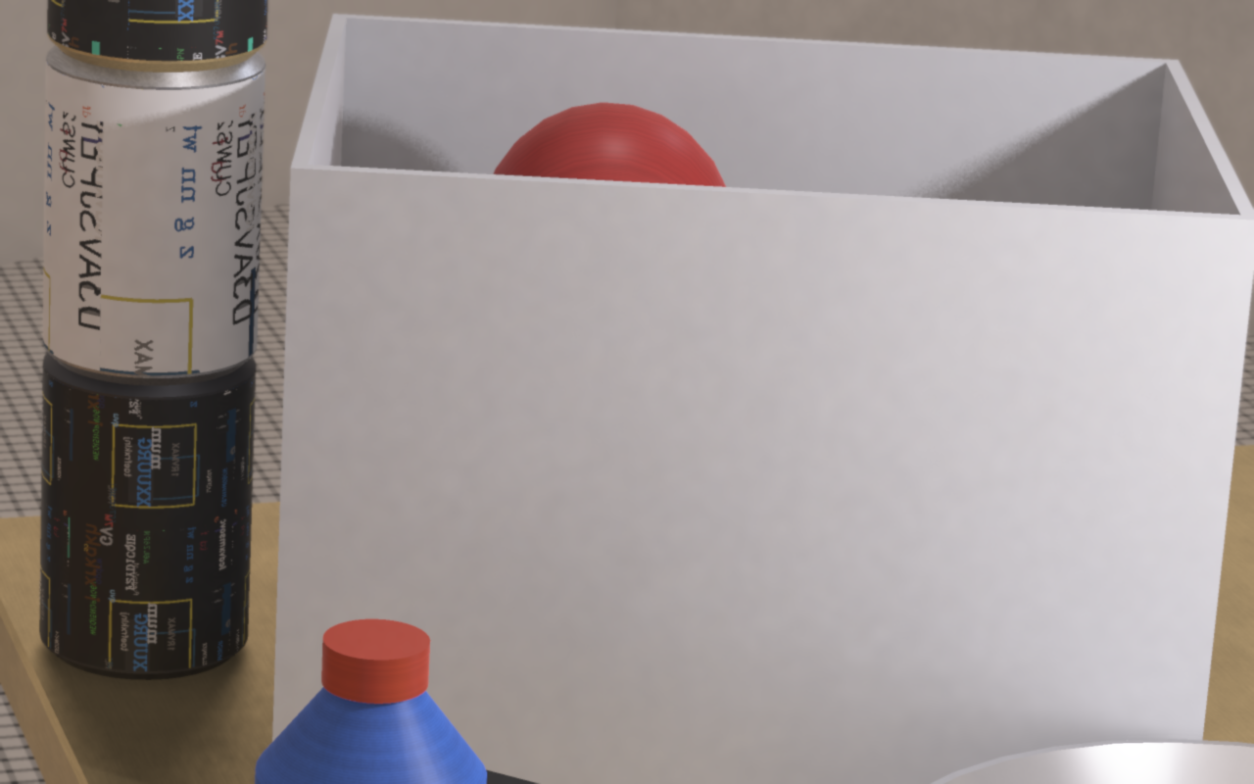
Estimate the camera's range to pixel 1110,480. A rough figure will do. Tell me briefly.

Along the camera's viewing axis, pixel 1110,480 is 4 ft out.

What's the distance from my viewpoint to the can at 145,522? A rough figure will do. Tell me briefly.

Along the camera's viewing axis, the can at 145,522 is 5 ft out.

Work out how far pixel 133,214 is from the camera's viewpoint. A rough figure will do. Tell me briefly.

The distance from the camera to pixel 133,214 is 5 ft.

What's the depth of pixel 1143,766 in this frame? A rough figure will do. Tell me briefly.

Pixel 1143,766 is at a depth of 4 ft.

